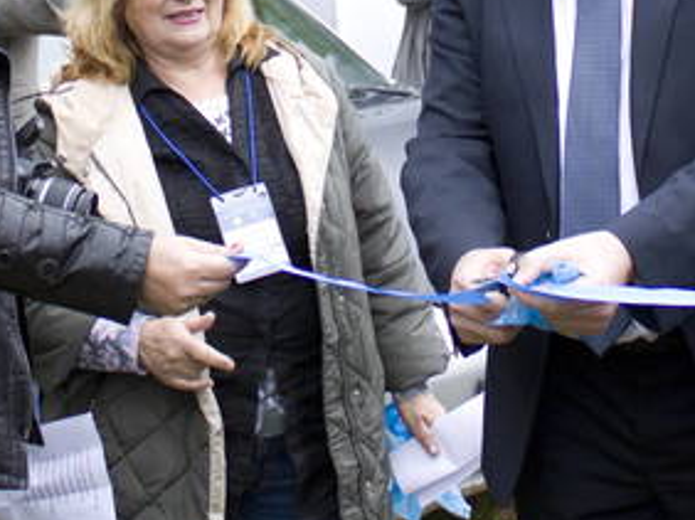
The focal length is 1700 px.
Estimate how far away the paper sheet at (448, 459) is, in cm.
338.1
